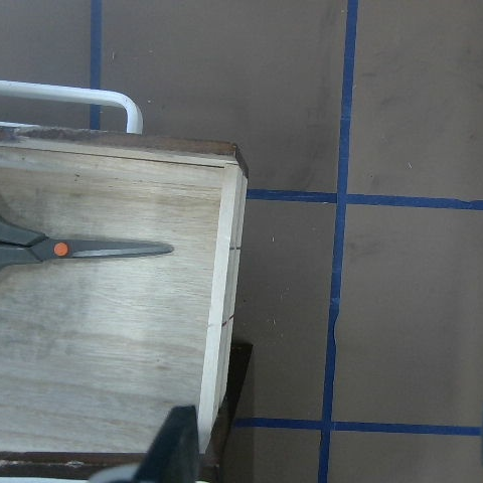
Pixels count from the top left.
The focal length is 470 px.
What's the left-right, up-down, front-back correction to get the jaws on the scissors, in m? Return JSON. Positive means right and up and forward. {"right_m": -0.235, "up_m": 0.037, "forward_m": 0.190}
